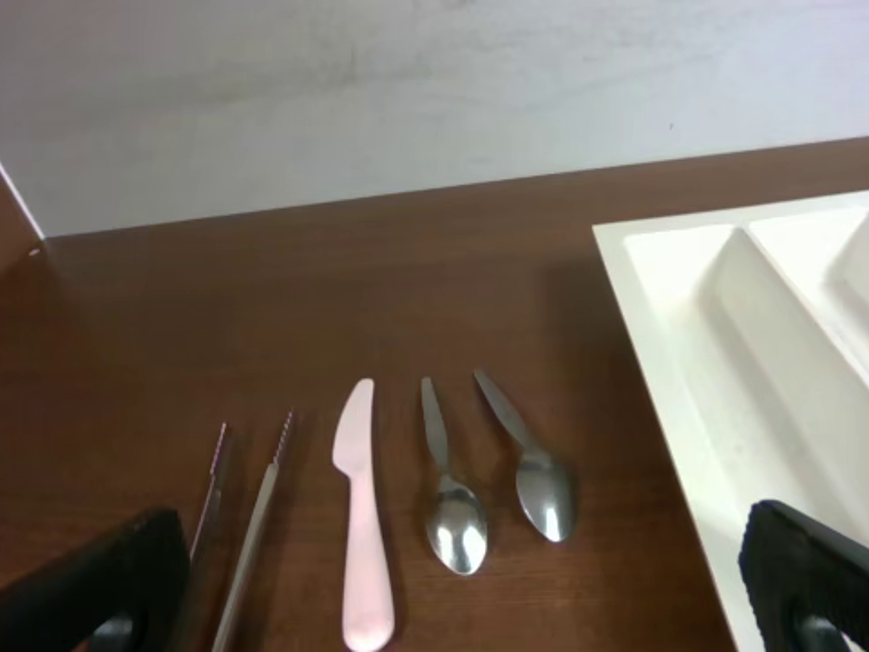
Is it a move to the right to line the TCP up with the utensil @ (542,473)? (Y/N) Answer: Y.
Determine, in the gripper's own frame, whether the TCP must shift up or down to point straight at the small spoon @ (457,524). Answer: Down.
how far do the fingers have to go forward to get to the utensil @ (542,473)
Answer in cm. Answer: 15.4cm.
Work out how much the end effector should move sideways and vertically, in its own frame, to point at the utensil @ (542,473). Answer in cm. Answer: Right by 3.6cm; down by 11.6cm.
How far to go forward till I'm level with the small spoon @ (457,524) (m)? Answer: 0.131m.
